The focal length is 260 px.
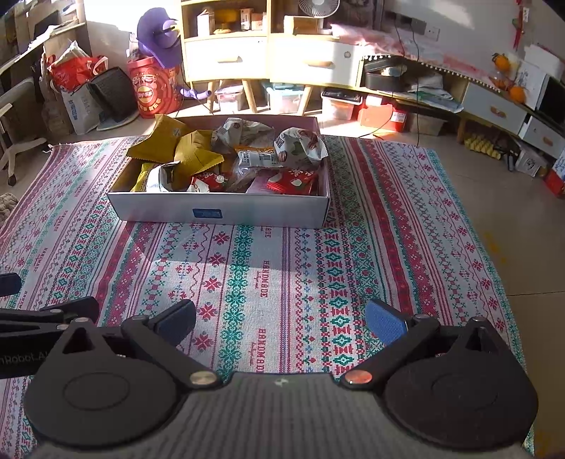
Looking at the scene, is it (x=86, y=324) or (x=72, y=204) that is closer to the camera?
(x=86, y=324)

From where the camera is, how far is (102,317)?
211mm

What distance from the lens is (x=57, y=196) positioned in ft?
1.058

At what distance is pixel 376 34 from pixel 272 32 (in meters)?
0.454

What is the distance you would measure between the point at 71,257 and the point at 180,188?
0.170 m

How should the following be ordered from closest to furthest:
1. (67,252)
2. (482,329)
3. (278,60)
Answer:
(482,329) < (67,252) < (278,60)

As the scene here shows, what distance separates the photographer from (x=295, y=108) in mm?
1147

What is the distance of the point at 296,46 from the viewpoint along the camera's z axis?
2.826 ft

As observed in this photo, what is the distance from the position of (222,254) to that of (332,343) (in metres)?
0.136

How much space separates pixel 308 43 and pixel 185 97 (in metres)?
0.726

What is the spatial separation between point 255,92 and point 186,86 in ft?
1.259

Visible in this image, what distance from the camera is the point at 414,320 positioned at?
87 millimetres

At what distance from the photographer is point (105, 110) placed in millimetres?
1069

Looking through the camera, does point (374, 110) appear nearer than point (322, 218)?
No

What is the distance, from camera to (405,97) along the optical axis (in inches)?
37.66

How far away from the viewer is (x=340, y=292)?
0.236 meters

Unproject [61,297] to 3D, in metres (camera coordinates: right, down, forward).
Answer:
(-0.250, 0.066, 0.217)

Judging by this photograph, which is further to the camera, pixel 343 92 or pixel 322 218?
pixel 343 92

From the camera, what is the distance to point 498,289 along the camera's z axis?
23.4 centimetres

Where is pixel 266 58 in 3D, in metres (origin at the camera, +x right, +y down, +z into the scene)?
(-0.060, -0.768, 0.917)

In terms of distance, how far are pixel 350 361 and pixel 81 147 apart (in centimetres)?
59.8

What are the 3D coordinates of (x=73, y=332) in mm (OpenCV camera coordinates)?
(-69, 31, 63)

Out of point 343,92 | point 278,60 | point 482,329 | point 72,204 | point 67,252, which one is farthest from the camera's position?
point 343,92
